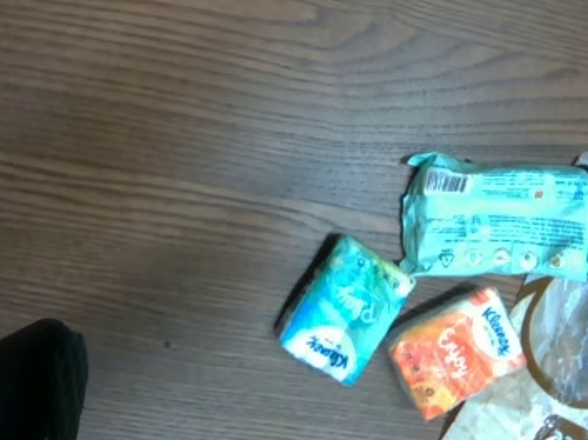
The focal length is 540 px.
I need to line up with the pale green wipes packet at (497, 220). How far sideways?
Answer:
right 9.9 centimeters
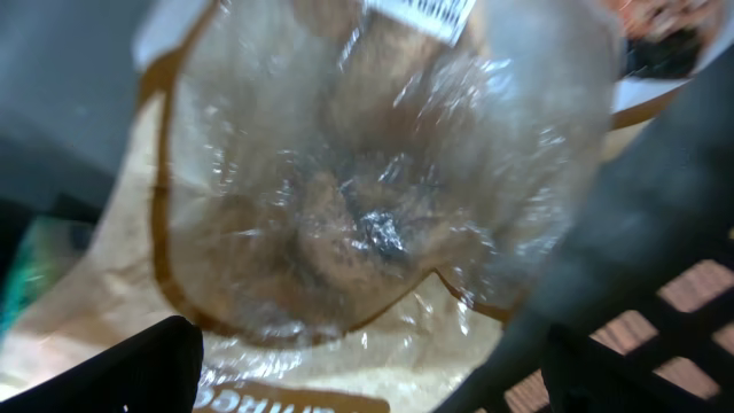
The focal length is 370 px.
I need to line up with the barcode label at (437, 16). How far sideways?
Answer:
right 1.8 centimeters
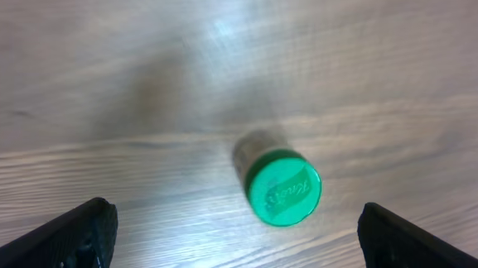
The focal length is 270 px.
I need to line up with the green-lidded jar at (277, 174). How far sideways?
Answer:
right 3.5 centimeters
